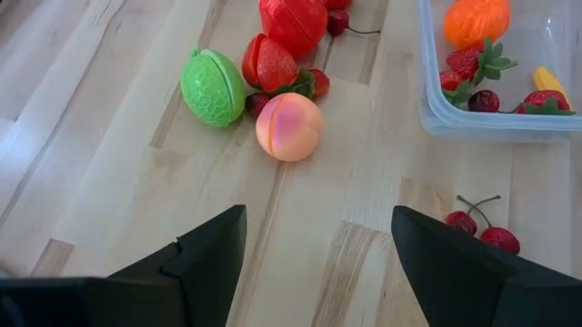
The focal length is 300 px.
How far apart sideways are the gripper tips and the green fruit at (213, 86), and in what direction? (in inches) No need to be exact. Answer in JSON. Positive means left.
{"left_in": 3}

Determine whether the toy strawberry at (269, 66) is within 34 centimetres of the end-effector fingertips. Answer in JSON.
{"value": true}

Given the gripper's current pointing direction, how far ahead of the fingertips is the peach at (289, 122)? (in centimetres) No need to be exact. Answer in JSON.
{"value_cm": 12}

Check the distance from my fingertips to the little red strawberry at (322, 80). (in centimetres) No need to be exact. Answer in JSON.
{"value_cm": 18}

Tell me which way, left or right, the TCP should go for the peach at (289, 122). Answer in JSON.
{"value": "left"}

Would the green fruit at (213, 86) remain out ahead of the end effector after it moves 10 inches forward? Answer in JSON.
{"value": false}

